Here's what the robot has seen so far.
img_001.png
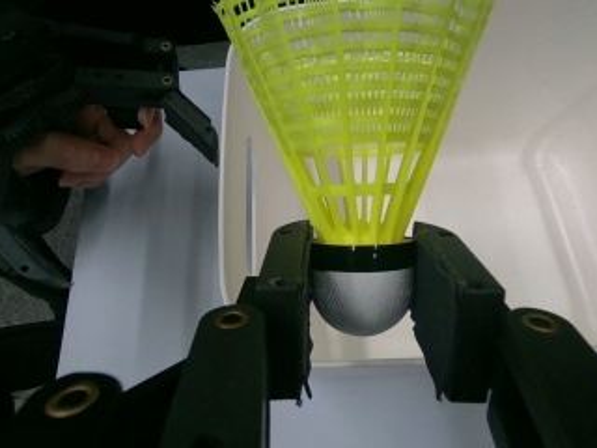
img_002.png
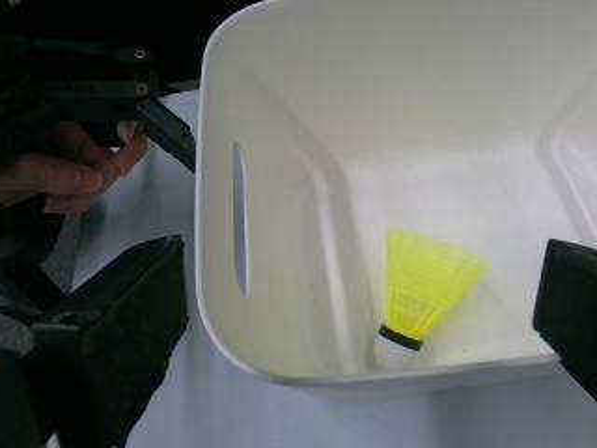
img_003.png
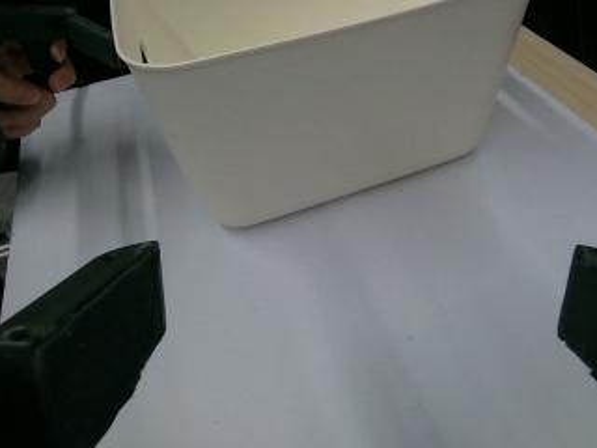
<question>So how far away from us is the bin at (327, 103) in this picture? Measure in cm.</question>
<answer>24 centimetres</answer>
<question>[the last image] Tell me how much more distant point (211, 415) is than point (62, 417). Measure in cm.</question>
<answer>18 centimetres</answer>
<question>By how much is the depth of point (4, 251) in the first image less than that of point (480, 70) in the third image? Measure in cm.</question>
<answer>8 centimetres</answer>
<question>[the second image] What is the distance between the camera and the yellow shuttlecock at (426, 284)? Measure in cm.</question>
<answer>25 centimetres</answer>
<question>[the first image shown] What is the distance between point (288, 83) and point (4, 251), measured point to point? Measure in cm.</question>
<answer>17 centimetres</answer>
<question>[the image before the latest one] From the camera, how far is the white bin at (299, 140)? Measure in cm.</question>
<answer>29 centimetres</answer>
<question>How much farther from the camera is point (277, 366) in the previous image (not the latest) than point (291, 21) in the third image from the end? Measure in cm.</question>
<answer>11 centimetres</answer>
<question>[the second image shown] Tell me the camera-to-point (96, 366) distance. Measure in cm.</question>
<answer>6 centimetres</answer>
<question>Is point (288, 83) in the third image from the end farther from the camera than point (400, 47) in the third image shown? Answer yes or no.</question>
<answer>No</answer>
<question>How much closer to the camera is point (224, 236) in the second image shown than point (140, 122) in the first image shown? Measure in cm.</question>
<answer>8 centimetres</answer>
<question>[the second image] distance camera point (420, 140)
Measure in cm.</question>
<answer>30 centimetres</answer>
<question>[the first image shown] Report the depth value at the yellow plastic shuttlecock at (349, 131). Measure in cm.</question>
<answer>8 centimetres</answer>
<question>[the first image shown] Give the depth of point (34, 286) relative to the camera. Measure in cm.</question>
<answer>19 centimetres</answer>
